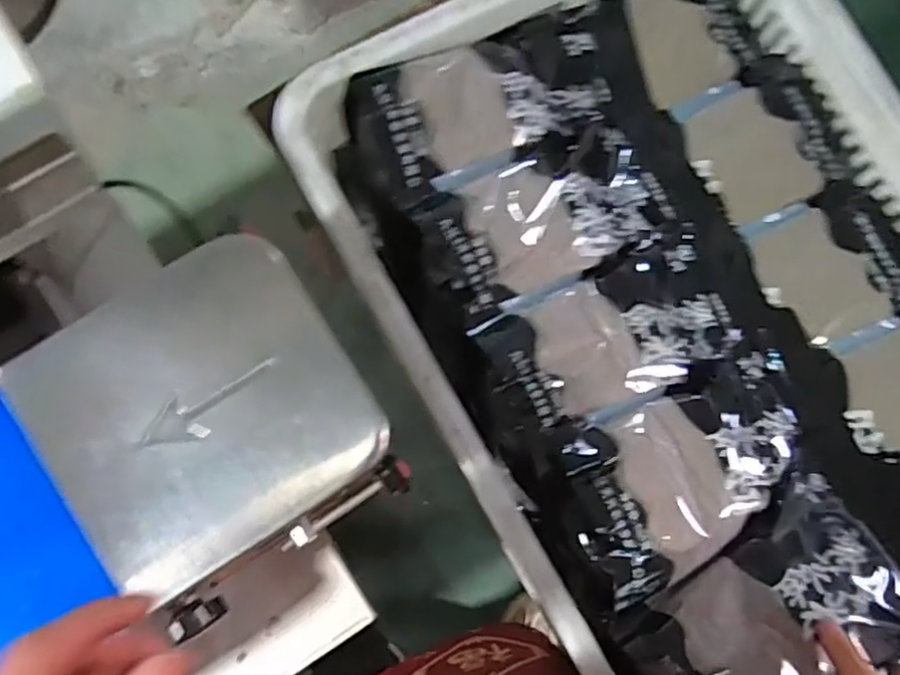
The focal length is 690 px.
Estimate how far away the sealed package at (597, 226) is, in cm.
52.0
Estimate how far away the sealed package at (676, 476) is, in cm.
49.4
